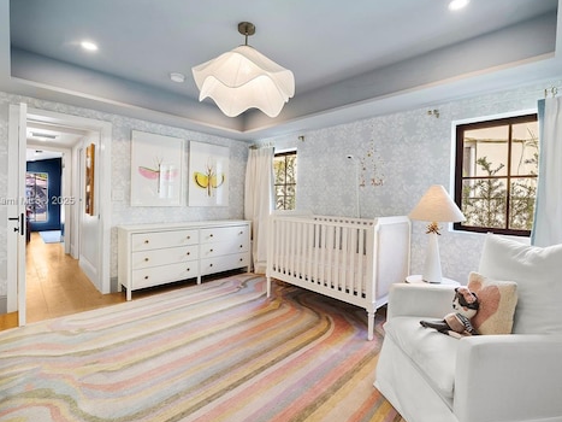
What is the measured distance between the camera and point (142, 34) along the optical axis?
224 centimetres

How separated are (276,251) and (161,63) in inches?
84.1

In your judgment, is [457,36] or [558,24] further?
[457,36]

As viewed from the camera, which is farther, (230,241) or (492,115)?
(230,241)

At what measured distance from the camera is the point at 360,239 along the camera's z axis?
2.34 metres

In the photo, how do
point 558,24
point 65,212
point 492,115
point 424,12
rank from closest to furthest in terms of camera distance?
point 558,24
point 424,12
point 492,115
point 65,212

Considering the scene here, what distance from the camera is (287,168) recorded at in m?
4.21

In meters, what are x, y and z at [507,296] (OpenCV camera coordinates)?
(1.04, 0.39, 1.23)

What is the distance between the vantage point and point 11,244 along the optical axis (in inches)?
115

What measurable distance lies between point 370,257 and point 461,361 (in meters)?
1.21

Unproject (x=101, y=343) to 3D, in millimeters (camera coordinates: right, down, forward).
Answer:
(-1307, 973, 2291)

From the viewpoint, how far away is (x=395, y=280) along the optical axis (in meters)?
2.52

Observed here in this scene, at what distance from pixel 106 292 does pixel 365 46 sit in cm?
365

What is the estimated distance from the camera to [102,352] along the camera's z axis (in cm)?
216

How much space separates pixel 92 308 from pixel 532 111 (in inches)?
169

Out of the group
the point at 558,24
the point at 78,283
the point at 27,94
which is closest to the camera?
the point at 558,24

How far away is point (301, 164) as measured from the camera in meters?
3.80

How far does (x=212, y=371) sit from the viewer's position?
6.18 ft

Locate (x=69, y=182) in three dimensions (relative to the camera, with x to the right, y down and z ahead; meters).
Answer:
(-3.98, -0.56, 5.83)

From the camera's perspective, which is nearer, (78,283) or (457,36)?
(457,36)

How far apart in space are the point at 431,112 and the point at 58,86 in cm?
342

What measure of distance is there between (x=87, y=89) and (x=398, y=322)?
337 cm

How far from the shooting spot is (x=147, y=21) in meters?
2.06
